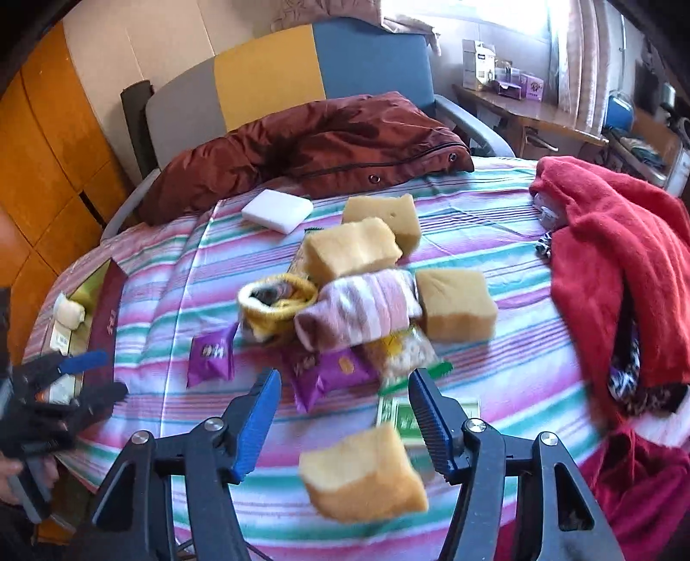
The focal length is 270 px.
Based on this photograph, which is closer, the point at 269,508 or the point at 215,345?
the point at 269,508

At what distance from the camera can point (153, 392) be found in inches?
8.76

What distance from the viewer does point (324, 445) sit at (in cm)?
18.2

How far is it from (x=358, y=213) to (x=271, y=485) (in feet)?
0.851

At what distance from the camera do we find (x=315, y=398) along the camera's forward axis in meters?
0.187

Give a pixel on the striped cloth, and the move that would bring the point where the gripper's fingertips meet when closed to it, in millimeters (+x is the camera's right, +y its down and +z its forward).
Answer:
(181, 276), offset (-227, -73, 190)

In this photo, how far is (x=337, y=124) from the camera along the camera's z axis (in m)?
0.344

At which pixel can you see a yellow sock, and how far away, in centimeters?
[276, 309], 19.5 centimeters

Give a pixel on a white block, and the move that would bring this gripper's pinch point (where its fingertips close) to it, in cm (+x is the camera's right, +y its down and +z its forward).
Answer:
[278, 209], offset (-9.0, -16.3, 21.0)

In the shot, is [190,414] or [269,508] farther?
[190,414]

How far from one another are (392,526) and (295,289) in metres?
0.197

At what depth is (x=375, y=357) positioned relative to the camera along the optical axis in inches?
8.00

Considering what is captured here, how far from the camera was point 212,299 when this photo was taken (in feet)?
0.940

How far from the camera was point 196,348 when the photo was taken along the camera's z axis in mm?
216

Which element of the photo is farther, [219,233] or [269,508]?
[219,233]

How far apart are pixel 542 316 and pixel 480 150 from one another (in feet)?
1.611

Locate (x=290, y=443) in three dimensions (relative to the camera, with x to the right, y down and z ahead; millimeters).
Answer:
(-42, 111, 186)

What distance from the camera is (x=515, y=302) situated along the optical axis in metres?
0.227

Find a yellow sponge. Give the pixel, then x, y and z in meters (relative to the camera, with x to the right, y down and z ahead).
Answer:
(365, 471), at (0.011, 0.088, 0.118)

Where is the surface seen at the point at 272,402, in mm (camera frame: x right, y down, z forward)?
(-30, 42, 103)

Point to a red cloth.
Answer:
(617, 259)

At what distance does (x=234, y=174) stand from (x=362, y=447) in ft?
1.438

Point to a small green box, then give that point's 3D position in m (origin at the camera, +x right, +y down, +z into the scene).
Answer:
(397, 417), at (0.035, 0.074, 0.160)
